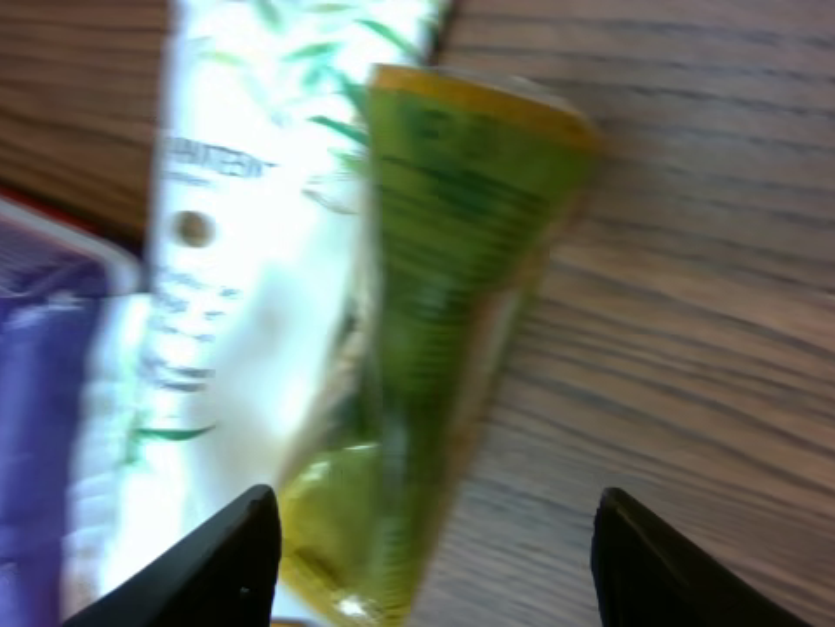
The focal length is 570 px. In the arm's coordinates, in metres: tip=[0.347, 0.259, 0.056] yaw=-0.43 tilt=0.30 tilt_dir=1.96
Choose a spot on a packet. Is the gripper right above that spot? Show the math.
Packet: pixel (482, 145)
Where the gripper would land: (449, 477)
Error right in the image ≈ 0.006 m
Error up in the image ≈ 0.060 m
Image right, in the arm's axes = (cos(yaw), sin(yaw)) = (cos(-0.43), sin(-0.43)) = (0.909, -0.417)
Image up, in the arm's axes = (-sin(yaw), cos(yaw)) = (0.417, 0.909)
Move = error right * image right + error up * image up = 0.006 * (0.909, -0.417) + 0.060 * (0.417, 0.909) = (0.030, 0.052) m
New position = tip + move = (0.347, 0.259) + (0.030, 0.052) = (0.377, 0.311) m
Distance to move = sqrt(0.030^2 + 0.052^2) = 0.060 m
Lined up (within 0.02 m)? 0.060 >= 0.02, so no
